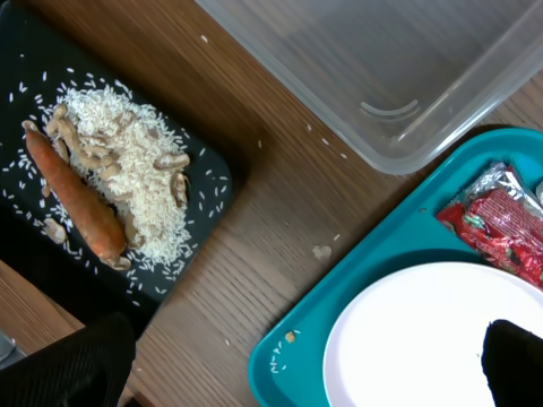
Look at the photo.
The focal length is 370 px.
Checking alignment with the black tray near x=28, y=52: does the arm go left or right? Answer: left
Is the gripper going to be short of the black tray near x=28, y=52 even after moving 600 mm in the direction it points? (Y/N) Answer: N
How far does the hand have to reach forward to get level with the carrot near x=91, y=214? No need to be exact. Answer: 185 mm
I want to touch the white round plate near x=403, y=354. How should I move, in my own frame? No need to be exact. Answer: 74 mm to the right, 160 mm down, 136 mm forward
Would lining up on the carrot near x=91, y=214 mean heading right? (Y/N) Answer: N
